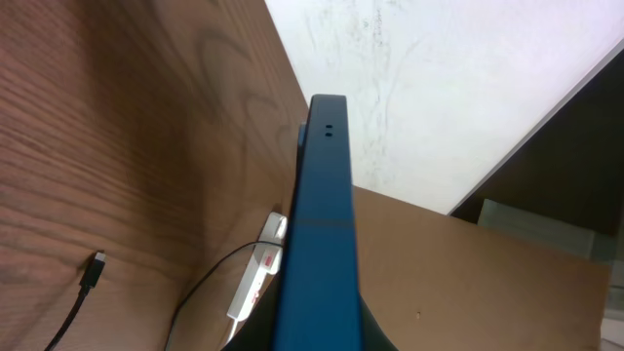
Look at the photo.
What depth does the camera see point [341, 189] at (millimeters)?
Maybe 89 millimeters.
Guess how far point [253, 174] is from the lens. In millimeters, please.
Maybe 503 millimeters.
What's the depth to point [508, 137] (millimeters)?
Looks like 480 millimeters.
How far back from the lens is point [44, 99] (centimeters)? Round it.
Roughly 20 centimeters.
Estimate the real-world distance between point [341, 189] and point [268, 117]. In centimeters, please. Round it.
Estimated: 42 centimeters.
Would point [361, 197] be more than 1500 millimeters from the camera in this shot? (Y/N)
N.
